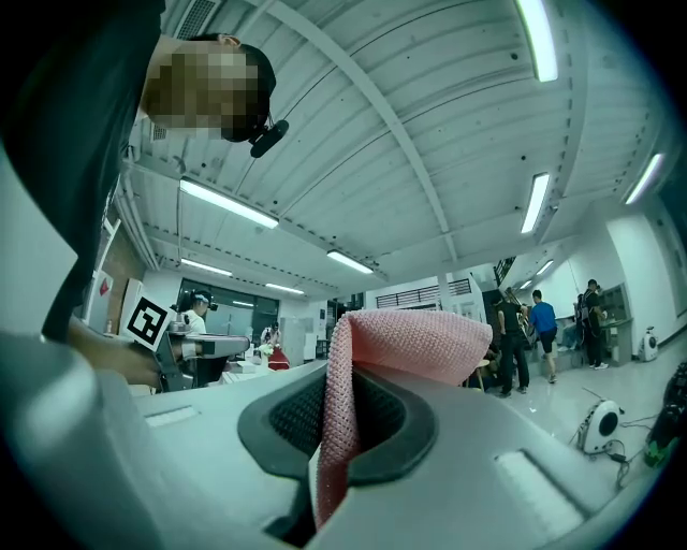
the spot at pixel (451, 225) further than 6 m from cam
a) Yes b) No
b
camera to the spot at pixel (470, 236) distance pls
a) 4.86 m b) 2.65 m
b
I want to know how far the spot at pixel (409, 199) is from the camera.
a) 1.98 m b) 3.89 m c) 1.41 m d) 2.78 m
a
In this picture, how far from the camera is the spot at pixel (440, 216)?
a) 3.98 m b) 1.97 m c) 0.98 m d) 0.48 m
b
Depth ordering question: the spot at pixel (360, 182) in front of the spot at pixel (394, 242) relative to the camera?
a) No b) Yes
b
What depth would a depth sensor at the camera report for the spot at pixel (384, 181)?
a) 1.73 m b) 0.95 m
a
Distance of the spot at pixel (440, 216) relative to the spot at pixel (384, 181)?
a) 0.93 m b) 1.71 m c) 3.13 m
a
